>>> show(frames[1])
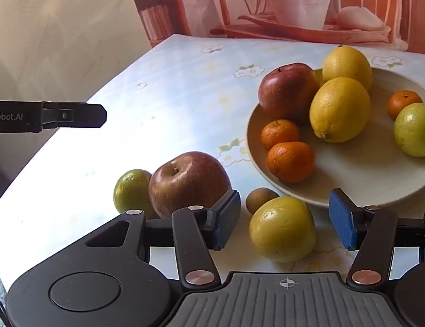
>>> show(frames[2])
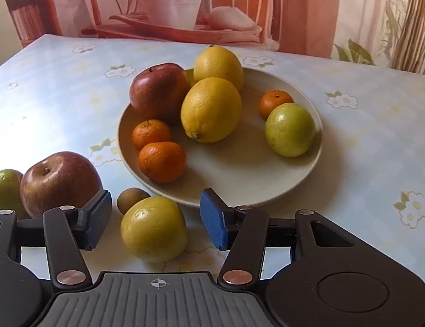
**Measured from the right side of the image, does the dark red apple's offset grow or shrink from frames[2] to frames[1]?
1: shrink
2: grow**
1: shrink

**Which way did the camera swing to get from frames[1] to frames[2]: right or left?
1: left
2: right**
2: right

